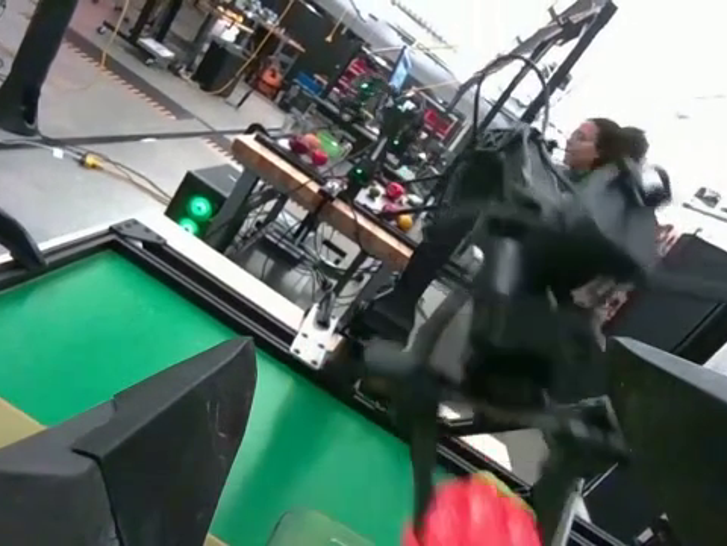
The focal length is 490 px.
Comparing pixel (62, 216) with pixel (362, 445), the object at greater depth is pixel (62, 216).
In camera coordinates, pixel (296, 285) has a depth of 2.78 m.
Looking through the camera, pixel (589, 287) is about 0.30 m away.
